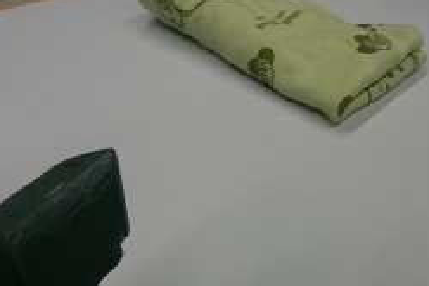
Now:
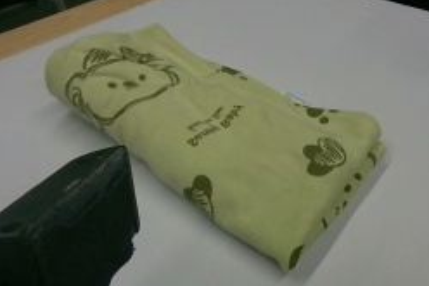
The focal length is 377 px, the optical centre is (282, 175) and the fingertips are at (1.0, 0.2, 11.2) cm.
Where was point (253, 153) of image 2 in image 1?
[310, 38]
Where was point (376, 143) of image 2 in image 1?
[417, 49]
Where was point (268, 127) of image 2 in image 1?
[324, 25]
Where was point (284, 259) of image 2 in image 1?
[333, 107]
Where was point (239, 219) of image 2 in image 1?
[296, 80]
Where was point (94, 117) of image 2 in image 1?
[176, 11]
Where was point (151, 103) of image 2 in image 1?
[225, 0]
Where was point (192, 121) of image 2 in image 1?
[259, 15]
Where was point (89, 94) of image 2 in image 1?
out of view
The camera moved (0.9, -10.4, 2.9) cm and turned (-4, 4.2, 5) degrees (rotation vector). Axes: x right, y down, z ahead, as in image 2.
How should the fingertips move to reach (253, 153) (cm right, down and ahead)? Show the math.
Match in image 1: (310, 38)
Lens distortion: small
With the camera's turn undone = (310, 38) rotated by (4, -4.2, -5) degrees = (269, 7)
Parallax in y = 7 - 153 = -146 px
Pixels from centre = 7 - 175 = -168 px
Depth = (focal length × move down - pixels from centre × move ahead) / parallax = (377 × (-10.4) - (-168) × 2.9) / (-146) = (-3920.8 - (-487.2)) / (-146) = -3433.6 / (-146) = 23.5 cm
Right of the camera = (x - centre x) × depth / focal length = (253 - 282) × 23.5 / 377 = -1.8 cm
Down from the camera = (y - centre y) × depth / focal length = (153 - 175) × 23.5 / 377 = -1.4 cm
From the fingertips = (right, down, depth) - fingertips = (-1.8, -1.4, 23.5) - (1.0, 0.2, 11.2) = (-2.8, -1.6, 12.3) cm
Between the fingers? no
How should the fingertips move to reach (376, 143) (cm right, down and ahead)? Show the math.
Match in image 1: (417, 49)
Lens distortion: small
With the camera's turn undone = (417, 49) rotated by (4, -4.2, -5) degrees = (377, 12)
Parallax in y = 12 - 143 = -131 px
Pixels from centre = 12 - 175 = -163 px
Depth = (focal length × move down - pixels from centre × move ahead) / parallax = (377 × (-10.4) - (-163) × 2.9) / (-131) = (-3920.8 - (-472.7)) / (-131) = -3448.1 / (-131) = 26.3 cm
Right of the camera = (x - centre x) × depth / focal length = (376 - 282) × 26.3 / 377 = 6.6 cm
Down from the camera = (y - centre y) × depth / focal length = (143 - 175) × 26.3 / 377 = -2.2 cm
From the fingertips = (right, down, depth) - fingertips = (6.6, -2.2, 26.3) - (1.0, 0.2, 11.2) = (5.6, -2.4, 15.1) cm
Between the fingers? no
